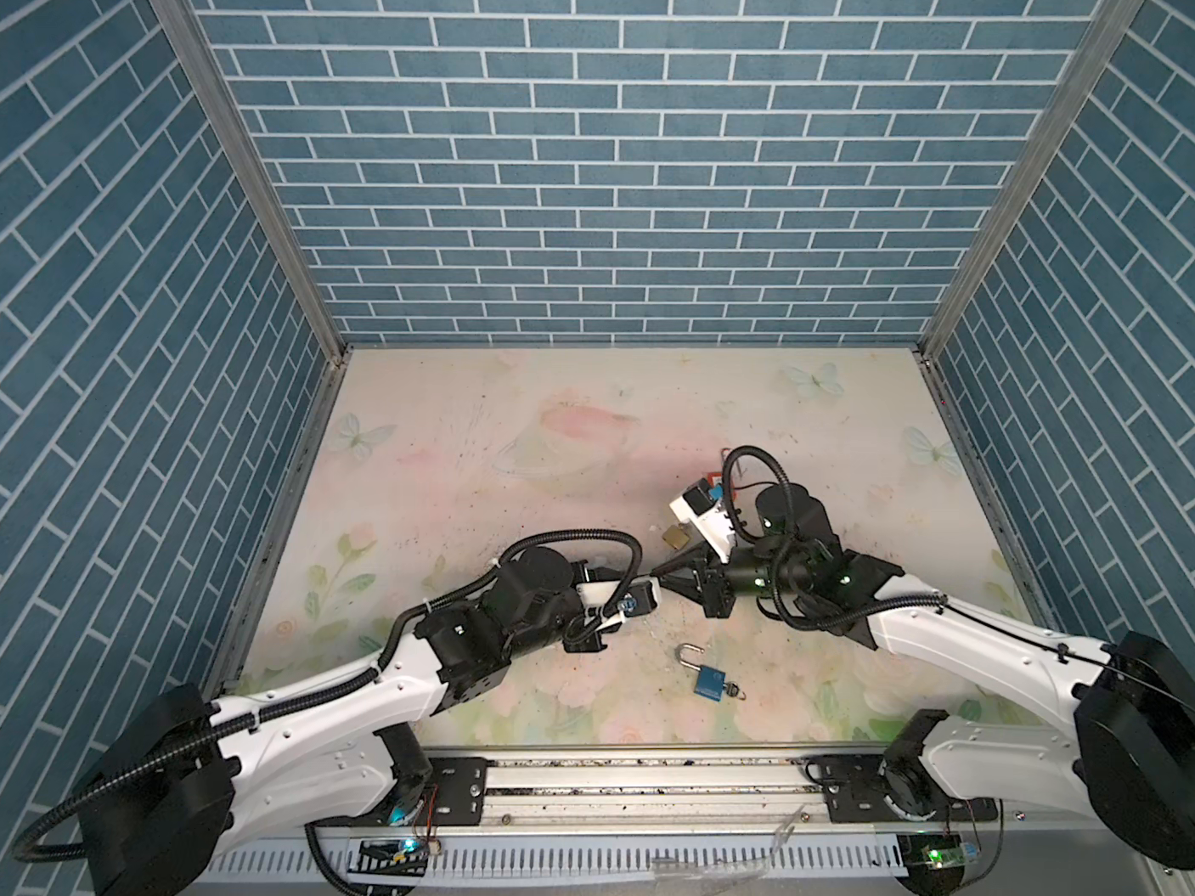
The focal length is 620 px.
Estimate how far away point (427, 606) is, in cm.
63.3
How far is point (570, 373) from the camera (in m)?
1.194
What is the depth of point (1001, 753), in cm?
56.2
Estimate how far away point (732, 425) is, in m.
1.121
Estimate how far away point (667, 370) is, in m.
1.211
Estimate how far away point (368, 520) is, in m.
1.000
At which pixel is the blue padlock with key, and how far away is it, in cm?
(713, 684), 82.9 cm
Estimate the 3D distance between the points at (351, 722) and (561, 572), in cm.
21.9
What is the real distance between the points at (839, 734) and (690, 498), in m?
0.383
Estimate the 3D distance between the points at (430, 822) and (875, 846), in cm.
51.5
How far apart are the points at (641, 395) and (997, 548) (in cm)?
62.4
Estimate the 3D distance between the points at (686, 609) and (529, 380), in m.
0.519
